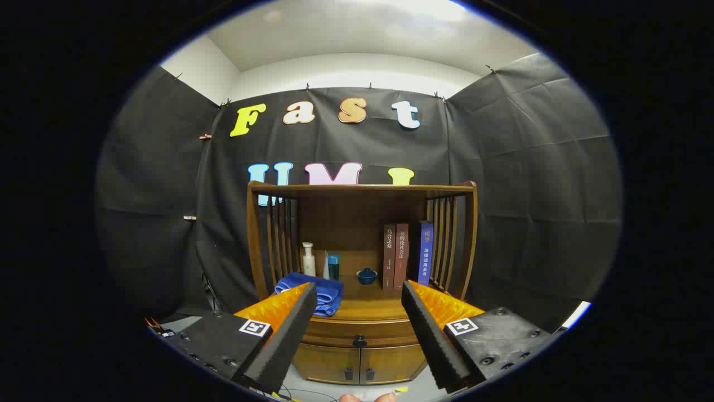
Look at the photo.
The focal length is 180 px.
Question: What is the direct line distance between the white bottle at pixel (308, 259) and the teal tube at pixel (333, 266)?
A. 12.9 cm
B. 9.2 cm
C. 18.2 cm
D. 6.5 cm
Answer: B

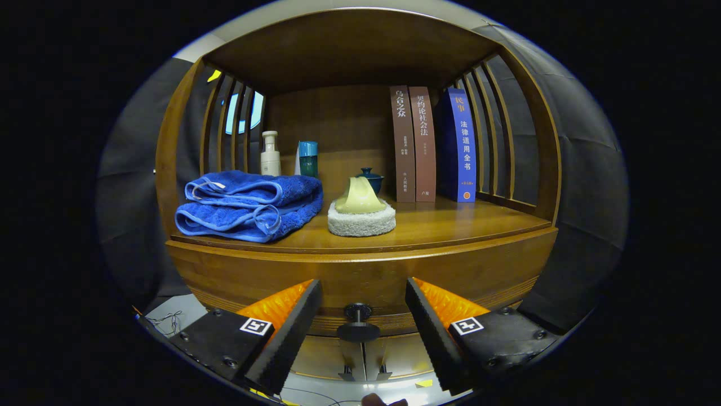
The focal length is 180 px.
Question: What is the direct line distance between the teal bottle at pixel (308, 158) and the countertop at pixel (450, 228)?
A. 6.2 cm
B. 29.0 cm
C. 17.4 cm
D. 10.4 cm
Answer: B

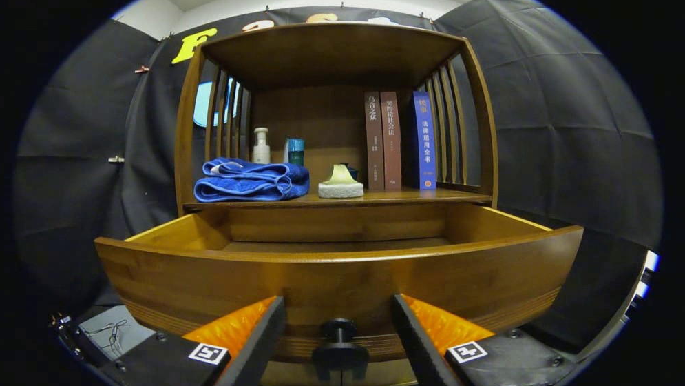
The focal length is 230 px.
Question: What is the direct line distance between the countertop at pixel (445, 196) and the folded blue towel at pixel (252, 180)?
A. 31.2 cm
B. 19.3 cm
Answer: A

